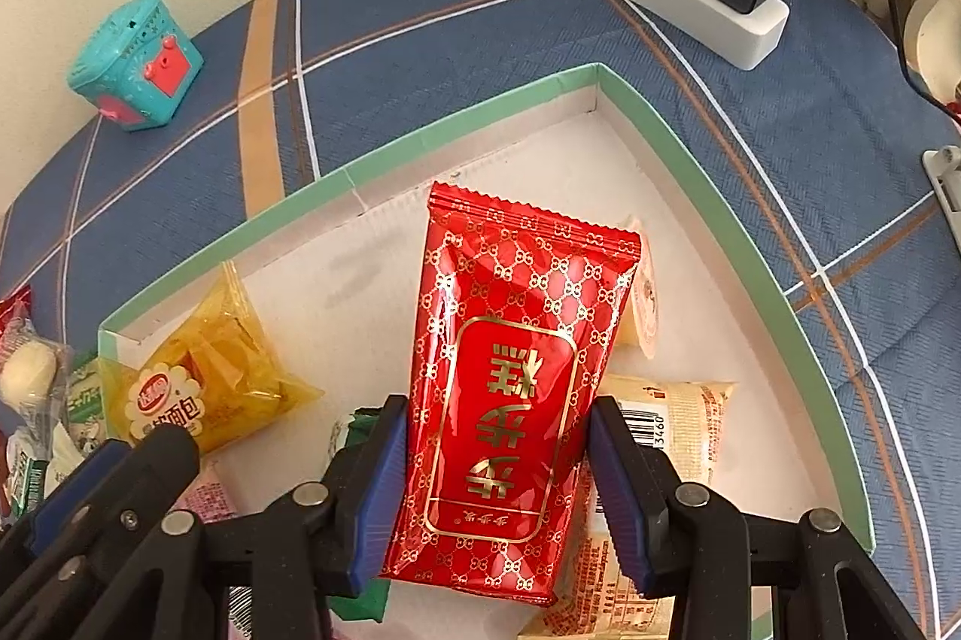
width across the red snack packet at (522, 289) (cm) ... 4.4
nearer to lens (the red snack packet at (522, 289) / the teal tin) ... red snack packet
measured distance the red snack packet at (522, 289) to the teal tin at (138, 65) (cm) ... 30.9
